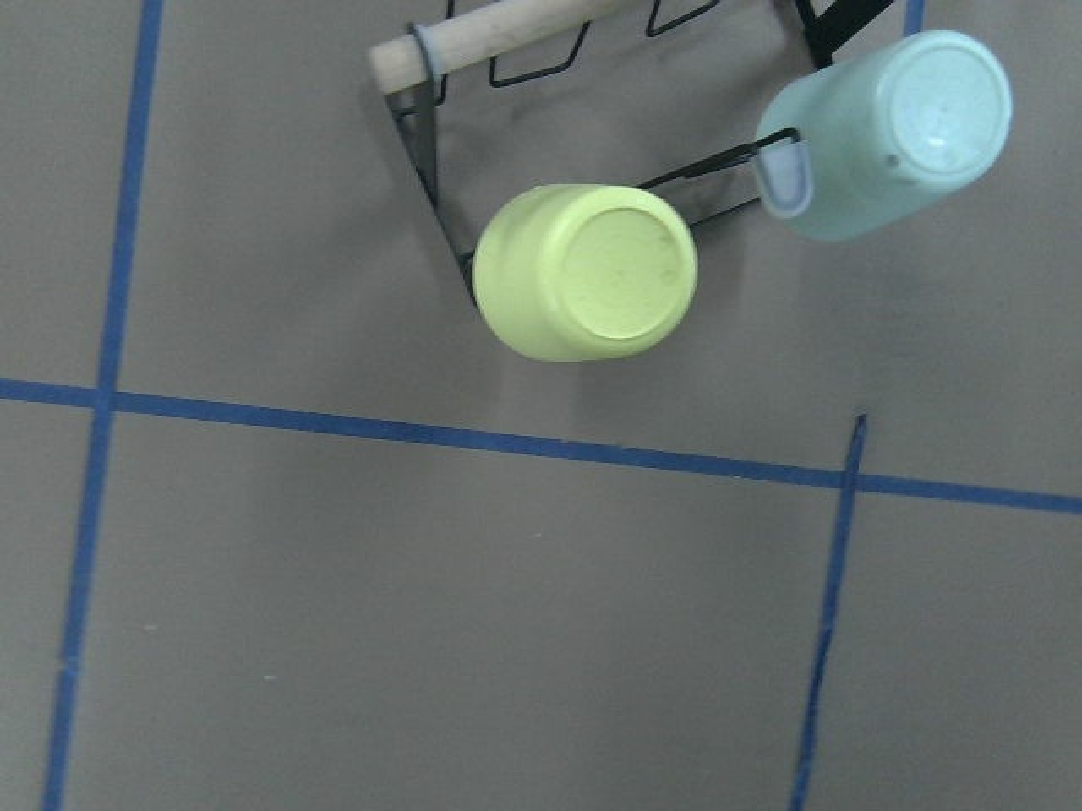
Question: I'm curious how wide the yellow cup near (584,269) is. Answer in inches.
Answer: About 2.3 in across.

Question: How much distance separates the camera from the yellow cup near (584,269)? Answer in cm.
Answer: I'd say 26.2 cm.

